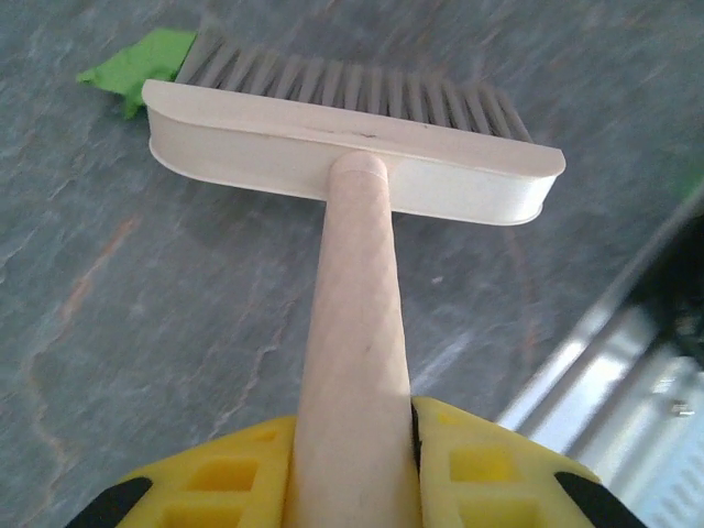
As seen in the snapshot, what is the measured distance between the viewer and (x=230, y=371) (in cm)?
19.6

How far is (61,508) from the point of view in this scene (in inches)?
6.72

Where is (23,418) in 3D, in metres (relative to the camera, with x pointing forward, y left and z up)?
(0.173, 0.130, -0.062)

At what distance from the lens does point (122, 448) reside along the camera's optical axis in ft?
0.59

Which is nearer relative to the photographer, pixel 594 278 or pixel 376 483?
pixel 376 483

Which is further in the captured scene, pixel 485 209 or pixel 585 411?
pixel 585 411

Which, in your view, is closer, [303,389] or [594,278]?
[303,389]

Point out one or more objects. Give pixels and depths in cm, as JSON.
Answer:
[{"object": "brush", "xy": [352, 154], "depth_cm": 14.2}, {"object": "green paper scrap", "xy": [143, 59], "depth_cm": 18.6}]

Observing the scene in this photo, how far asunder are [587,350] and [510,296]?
0.188 ft

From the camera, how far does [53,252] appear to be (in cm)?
18.6

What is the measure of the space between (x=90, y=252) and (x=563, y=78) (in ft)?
0.97

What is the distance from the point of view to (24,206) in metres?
0.19

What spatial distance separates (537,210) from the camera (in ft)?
0.54

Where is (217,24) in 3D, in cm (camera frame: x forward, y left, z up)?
(22.4, 6.8, 12.6)

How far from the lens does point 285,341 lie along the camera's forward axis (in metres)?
0.20

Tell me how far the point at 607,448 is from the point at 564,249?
0.11 meters

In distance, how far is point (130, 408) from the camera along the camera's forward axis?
183 millimetres

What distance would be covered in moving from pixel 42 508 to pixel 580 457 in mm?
256
